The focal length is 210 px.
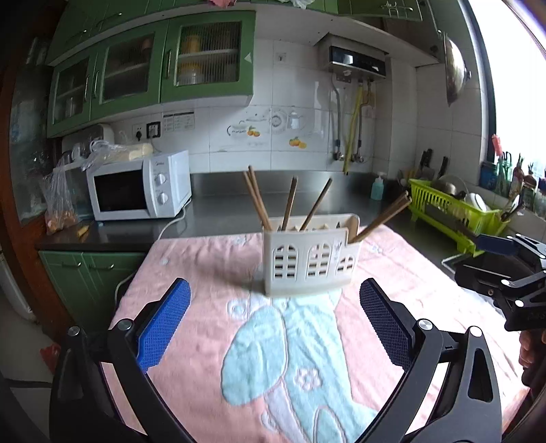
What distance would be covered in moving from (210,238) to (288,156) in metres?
0.71

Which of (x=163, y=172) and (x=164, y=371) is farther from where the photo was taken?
(x=163, y=172)

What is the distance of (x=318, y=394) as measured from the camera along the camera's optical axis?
8.09 inches

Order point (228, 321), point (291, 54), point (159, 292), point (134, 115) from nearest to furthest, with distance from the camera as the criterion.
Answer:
1. point (228, 321)
2. point (159, 292)
3. point (134, 115)
4. point (291, 54)

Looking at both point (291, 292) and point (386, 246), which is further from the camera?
point (386, 246)

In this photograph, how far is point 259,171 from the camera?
1.10 m

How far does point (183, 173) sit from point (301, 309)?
30.76 inches

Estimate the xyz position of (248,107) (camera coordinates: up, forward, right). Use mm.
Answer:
(585, 974, -139)

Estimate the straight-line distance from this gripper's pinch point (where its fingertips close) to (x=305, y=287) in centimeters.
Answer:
28.2

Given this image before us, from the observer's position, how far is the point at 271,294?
1.281 ft

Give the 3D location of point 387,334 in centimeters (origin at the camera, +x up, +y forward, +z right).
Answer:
(-5.1, 7.3, 4.9)

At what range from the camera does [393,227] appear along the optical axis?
74.1 cm

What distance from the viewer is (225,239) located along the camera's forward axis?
60.6 cm

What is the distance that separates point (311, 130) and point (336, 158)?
0.748ft

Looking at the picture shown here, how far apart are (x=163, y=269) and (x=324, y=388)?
0.43m

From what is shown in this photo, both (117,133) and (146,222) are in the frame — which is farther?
(117,133)

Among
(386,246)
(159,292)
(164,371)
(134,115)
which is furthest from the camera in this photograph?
(134,115)

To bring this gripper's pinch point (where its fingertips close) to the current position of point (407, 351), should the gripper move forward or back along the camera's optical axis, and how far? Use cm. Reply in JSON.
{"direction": "back", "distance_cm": 7.6}

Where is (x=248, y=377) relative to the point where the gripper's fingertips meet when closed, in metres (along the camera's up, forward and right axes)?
(-0.183, 0.102, -0.037)

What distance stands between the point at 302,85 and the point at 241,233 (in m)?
0.86

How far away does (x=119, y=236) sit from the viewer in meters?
0.62

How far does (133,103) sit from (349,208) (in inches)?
41.36

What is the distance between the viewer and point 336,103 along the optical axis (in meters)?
1.03

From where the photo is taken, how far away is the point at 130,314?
11.88 inches

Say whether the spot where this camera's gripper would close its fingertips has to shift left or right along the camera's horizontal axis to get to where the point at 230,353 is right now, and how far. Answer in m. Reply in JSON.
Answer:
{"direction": "left", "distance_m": 0.068}

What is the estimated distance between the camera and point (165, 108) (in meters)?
0.78

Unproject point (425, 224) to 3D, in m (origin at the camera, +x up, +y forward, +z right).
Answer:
(-0.019, 0.780, 0.682)
